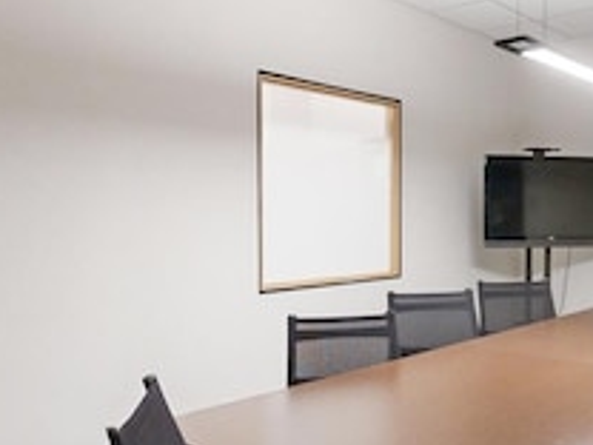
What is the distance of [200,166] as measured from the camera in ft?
11.9

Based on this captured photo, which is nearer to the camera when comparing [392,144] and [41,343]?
[41,343]

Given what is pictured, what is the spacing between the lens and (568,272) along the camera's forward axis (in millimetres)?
5408

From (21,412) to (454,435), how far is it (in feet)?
6.55

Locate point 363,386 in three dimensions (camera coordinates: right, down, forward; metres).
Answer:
(0.26, 0.58, 2.33)

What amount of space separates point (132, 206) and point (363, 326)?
4.30 feet

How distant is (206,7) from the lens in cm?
362

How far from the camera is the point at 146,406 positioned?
163 cm

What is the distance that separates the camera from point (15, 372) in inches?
119

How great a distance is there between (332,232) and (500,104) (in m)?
2.25

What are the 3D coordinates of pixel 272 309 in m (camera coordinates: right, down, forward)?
(-0.09, 0.51, 3.93)

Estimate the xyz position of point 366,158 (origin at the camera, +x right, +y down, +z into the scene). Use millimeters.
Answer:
(536, -443, 4628)

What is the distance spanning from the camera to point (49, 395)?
310cm

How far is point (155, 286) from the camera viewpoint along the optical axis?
136 inches

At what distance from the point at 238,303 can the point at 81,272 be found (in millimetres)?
888

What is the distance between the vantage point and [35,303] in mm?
3073

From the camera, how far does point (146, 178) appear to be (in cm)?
342

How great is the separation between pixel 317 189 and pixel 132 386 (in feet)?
5.47

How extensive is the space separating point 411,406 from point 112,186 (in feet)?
6.15
